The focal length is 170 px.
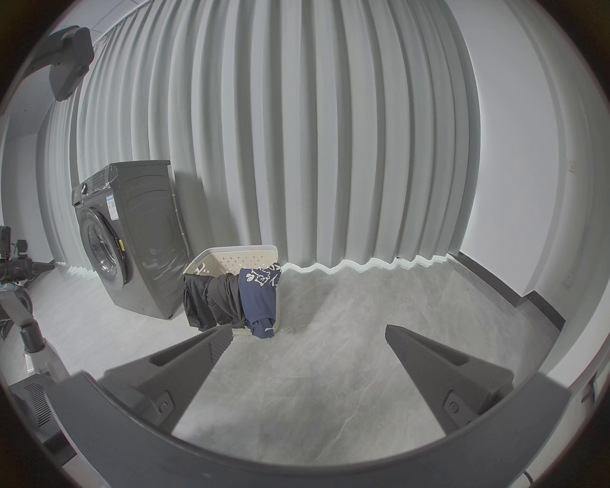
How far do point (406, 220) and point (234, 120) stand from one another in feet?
4.25

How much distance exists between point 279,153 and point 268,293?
800 mm

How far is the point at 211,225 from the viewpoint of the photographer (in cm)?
100.9

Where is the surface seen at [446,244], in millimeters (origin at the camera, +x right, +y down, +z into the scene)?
(1219, 4, 1168)

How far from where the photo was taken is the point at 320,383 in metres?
0.49

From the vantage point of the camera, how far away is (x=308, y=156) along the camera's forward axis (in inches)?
35.44

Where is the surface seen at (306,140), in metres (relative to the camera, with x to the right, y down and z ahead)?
(0.008, -0.590, 0.855)

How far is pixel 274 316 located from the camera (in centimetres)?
56.8

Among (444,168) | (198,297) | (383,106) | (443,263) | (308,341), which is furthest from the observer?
(443,263)

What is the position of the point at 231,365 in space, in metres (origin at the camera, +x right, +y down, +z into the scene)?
(-0.304, 0.501, 0.549)

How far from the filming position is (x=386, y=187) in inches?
39.53

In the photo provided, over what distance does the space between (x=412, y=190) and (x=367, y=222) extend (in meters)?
0.40

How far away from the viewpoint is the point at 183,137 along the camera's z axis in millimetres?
802

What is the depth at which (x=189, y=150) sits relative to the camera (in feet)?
2.81

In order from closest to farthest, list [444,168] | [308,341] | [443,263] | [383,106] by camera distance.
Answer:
[308,341] < [383,106] < [444,168] < [443,263]

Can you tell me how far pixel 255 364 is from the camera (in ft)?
1.85

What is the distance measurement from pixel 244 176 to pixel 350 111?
0.76m

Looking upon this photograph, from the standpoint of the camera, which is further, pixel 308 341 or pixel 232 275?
pixel 308 341

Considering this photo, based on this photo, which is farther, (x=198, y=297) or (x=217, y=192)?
(x=217, y=192)

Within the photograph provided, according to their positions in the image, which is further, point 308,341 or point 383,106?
point 383,106

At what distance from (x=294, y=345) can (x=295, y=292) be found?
1.207ft

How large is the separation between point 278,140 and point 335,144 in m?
0.34

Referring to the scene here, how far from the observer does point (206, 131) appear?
789mm
